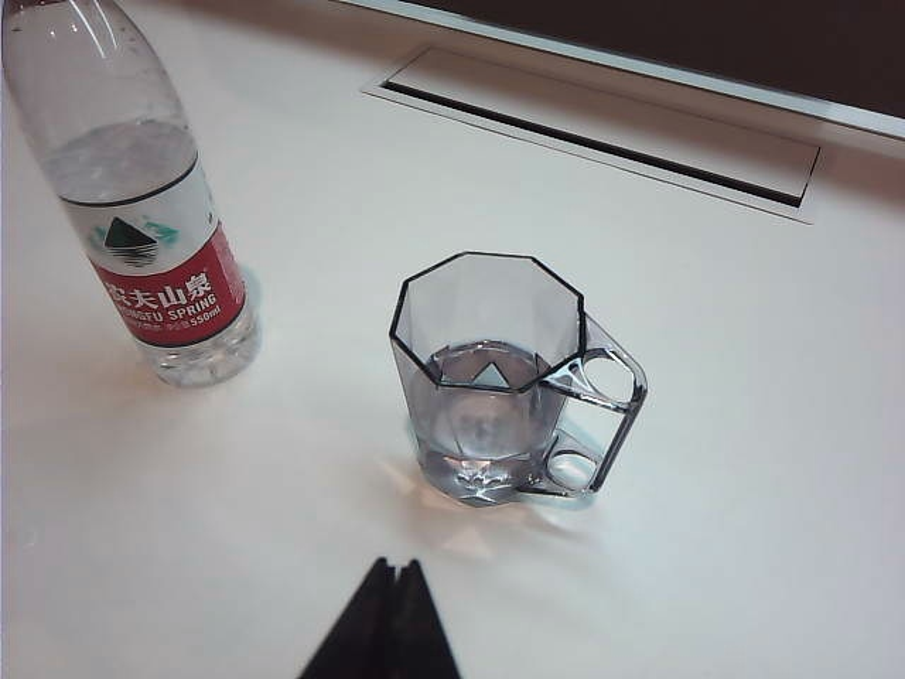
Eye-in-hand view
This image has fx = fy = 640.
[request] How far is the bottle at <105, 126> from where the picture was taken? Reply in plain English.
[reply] Approximately 9.8 inches.
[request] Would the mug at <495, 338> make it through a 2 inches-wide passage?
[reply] No.
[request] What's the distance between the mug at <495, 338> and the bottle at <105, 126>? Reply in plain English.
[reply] Looks like 7.3 inches.
